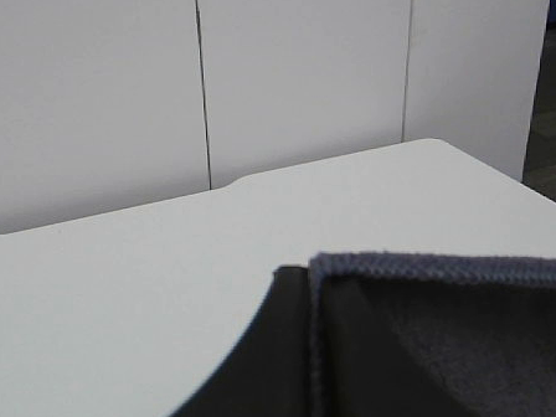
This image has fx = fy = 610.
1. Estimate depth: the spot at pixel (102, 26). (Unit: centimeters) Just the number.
84.7
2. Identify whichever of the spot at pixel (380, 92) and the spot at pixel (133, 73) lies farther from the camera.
spot at pixel (380, 92)
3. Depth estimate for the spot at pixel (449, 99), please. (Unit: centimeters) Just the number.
119.6
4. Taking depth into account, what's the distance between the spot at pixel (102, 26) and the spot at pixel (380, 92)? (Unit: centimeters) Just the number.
50.7
